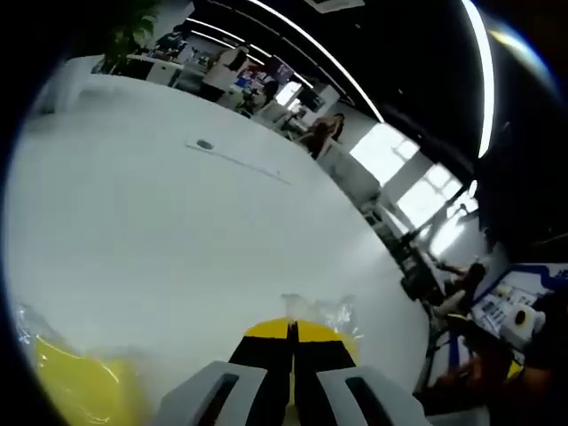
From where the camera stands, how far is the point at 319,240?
369 millimetres

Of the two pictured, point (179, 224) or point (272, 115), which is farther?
point (272, 115)

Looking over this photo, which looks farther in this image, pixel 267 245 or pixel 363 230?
pixel 363 230

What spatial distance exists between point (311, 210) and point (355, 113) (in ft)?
20.037

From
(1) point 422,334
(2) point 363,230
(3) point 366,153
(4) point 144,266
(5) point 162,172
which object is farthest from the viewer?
(3) point 366,153

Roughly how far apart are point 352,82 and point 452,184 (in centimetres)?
326.2

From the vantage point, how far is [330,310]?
242 mm

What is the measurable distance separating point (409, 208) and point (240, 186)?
454.3 cm

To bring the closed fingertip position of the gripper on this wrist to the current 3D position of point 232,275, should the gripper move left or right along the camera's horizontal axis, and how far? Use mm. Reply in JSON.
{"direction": "left", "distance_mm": 61}

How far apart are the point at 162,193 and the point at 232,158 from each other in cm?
22.0

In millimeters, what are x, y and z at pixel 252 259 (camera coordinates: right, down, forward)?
(-49, 34, 220)

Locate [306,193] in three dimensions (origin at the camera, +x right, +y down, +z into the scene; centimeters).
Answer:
(3.6, -10.2, 51.4)

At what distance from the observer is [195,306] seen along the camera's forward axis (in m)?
0.136

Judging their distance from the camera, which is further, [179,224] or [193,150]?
[193,150]

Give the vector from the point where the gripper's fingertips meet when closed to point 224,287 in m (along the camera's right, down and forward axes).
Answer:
(-0.065, 0.005, 0.044)

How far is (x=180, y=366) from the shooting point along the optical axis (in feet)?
0.297

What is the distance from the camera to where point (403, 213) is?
154.27 inches

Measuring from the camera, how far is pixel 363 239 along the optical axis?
0.577 meters

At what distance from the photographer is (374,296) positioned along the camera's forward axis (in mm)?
353

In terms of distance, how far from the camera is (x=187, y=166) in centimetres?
25.5

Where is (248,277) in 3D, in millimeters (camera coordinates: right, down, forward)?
(-49, 51, 198)

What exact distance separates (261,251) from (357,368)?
200 mm

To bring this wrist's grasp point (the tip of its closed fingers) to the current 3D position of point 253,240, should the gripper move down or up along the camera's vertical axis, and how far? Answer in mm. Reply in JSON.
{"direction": "up", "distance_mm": 37}

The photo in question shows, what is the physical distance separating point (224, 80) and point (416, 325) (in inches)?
106.63

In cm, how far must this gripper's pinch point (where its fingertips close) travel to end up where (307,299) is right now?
11.6

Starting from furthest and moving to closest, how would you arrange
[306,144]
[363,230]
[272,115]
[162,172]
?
[306,144], [272,115], [363,230], [162,172]

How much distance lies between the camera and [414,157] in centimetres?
377.3
